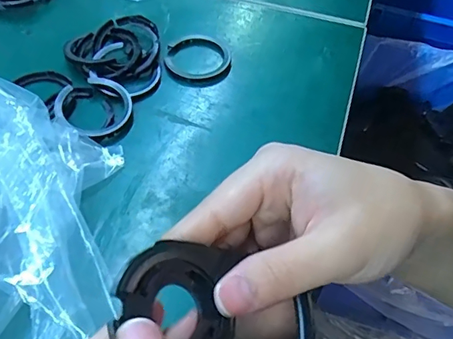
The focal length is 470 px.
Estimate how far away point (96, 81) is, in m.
0.310
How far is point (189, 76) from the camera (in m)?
0.352
